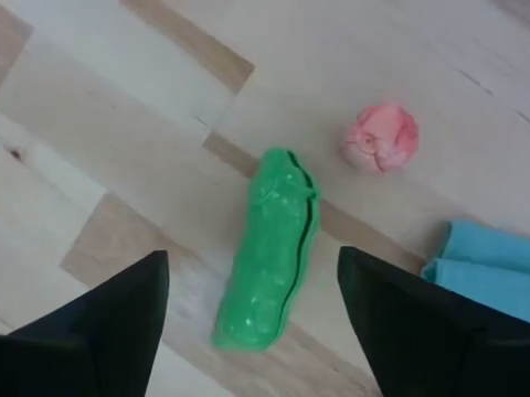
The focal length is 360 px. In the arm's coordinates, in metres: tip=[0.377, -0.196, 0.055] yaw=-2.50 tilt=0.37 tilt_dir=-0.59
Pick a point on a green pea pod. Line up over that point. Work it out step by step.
Green pea pod: pixel (268, 253)
Where the gripper would land: (255, 250)
Offset right in the picture ≈ 0.005 m
Offset up in the picture ≈ -0.001 m
Picture right, in the arm's axes = (cos(yaw), sin(yaw)) = (cos(-2.50), sin(-2.50)) = (-0.801, -0.598)
Picture up, in the arm's axes = (-sin(yaw), cos(yaw)) = (0.598, -0.801)
Move = offset right × picture right + offset up × picture up = 0.005 × (-0.801, -0.598) + (-0.001) × (0.598, -0.801) = (-0.005, -0.002) m
Target = tip + move = (0.377, -0.196) + (-0.005, -0.002) = (0.372, -0.198) m
Distance to move = √((-0.005)² + (-0.002)²) = 0.005 m
Lined up before moving (within 0.02 m)? 0.005 < 0.02, so yes
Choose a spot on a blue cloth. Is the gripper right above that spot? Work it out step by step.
Blue cloth: pixel (513, 276)
Where the gripper would land: (255, 250)
Offset right in the picture ≈ 0.102 m
Offset up in the picture ≈ -0.012 m
Picture right, in the arm's axes = (cos(yaw), sin(yaw)) = (cos(-2.50), sin(-2.50)) = (-0.801, -0.598)
Picture up, in the arm's axes = (-sin(yaw), cos(yaw)) = (0.598, -0.801)
Move = offset right × picture right + offset up × picture up = 0.102 × (-0.801, -0.598) + (-0.012) × (0.598, -0.801) = (-0.089, -0.051) m
Target = tip + move = (0.377, -0.196) + (-0.089, -0.051) = (0.288, -0.247) m
Distance to move = √((-0.089)² + (-0.051)²) = 0.103 m
Lined up (within 0.02 m)? 0.103 ≥ 0.02, so no
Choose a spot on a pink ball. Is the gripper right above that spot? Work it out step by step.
Pink ball: pixel (380, 136)
Where the gripper would land: (255, 250)
Offset right in the picture ≈ 0.048 m
Offset up in the picture ≈ 0.044 m
Picture right, in the arm's axes = (cos(yaw), sin(yaw)) = (cos(-2.50), sin(-2.50)) = (-0.801, -0.598)
Picture up, in the arm's axes = (-sin(yaw), cos(yaw)) = (0.598, -0.801)
Move = offset right × picture right + offset up × picture up = 0.048 × (-0.801, -0.598) + 0.044 × (0.598, -0.801) = (-0.012, -0.064) m
Target = tip + move = (0.377, -0.196) + (-0.012, -0.064) = (0.365, -0.260) m
Distance to move = √((-0.012)² + (-0.064)²) = 0.065 m
Lined up (within 0.02 m)? 0.065 ≥ 0.02, so no
